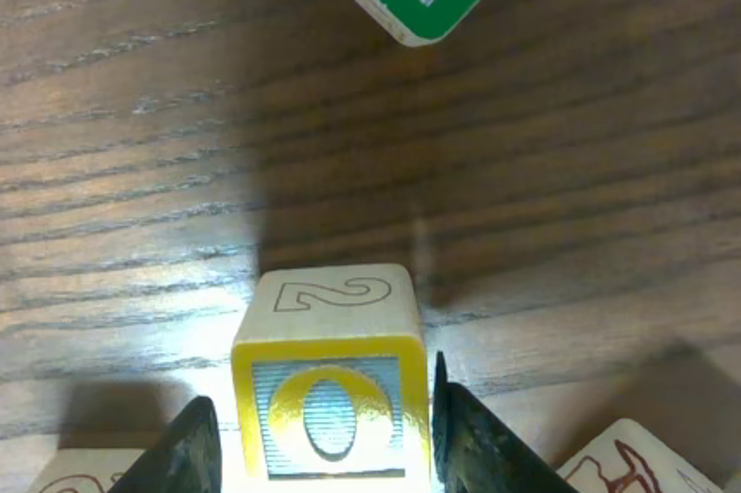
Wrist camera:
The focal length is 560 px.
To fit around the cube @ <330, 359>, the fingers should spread twenty-nine millimetres.
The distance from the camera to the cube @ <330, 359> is eighty-four millimetres.
